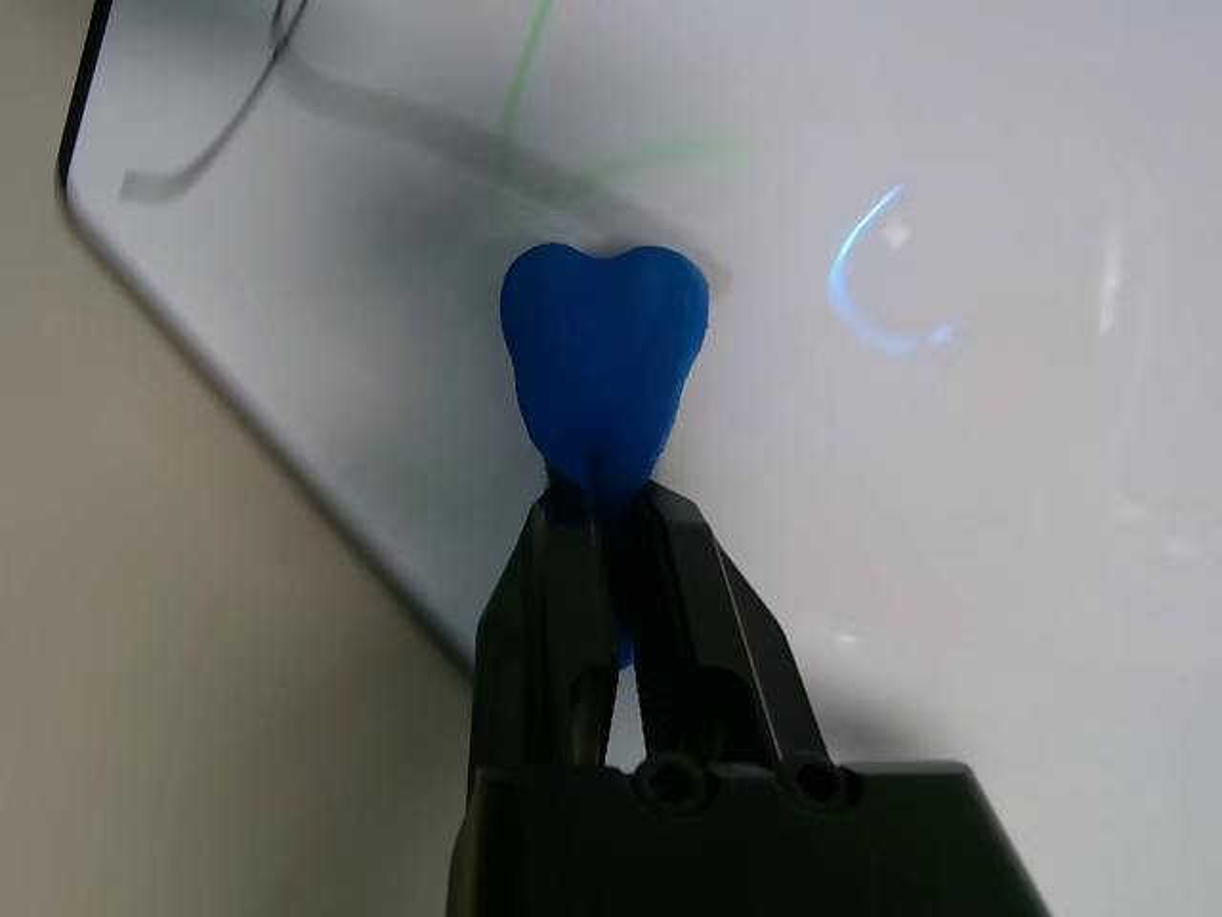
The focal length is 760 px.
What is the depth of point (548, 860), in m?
0.061
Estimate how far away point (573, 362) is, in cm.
12.1
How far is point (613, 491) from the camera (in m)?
0.122
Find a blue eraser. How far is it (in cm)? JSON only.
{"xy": [604, 333], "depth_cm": 12.1}
